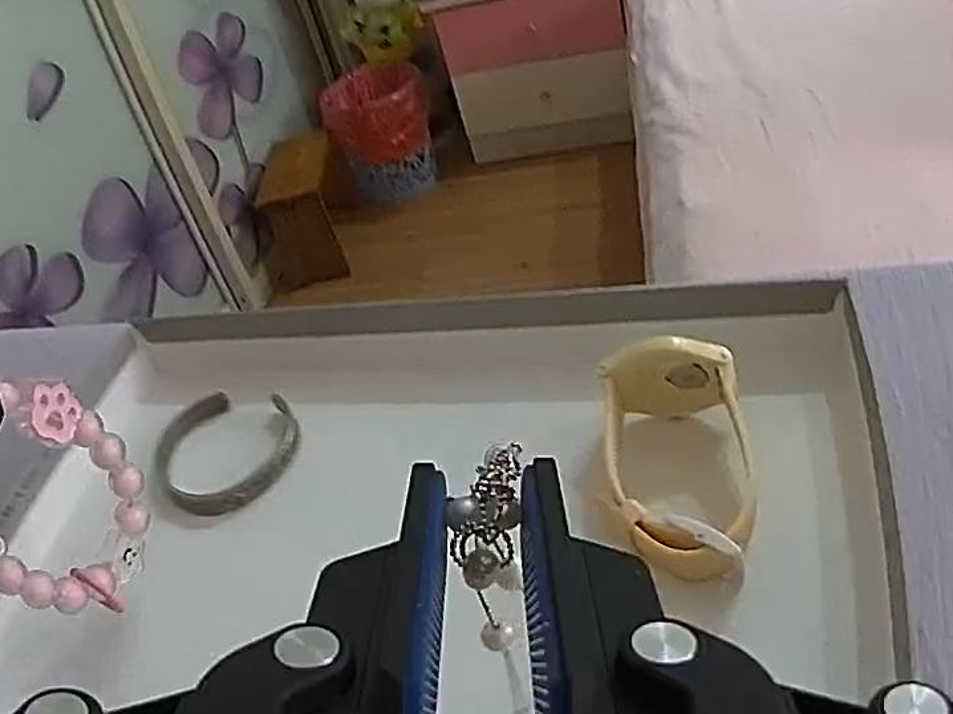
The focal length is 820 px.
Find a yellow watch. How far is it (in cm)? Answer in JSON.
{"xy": [666, 374], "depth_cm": 27.1}
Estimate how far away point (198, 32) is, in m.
1.659
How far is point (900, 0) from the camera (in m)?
1.269
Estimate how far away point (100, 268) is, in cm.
133.4
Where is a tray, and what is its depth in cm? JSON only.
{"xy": [386, 386], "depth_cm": 34.0}
